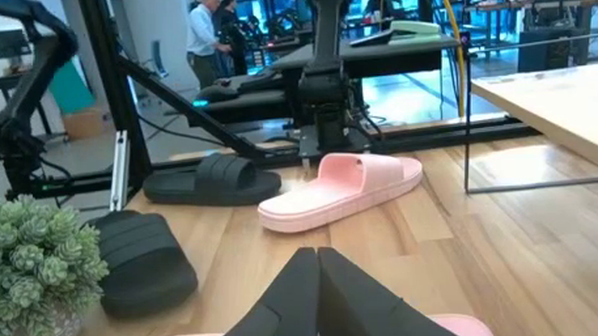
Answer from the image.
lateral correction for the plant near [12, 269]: left
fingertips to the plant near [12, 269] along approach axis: 18.2 centimetres
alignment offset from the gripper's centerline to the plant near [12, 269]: left: 21.5 centimetres; down: 11.5 centimetres
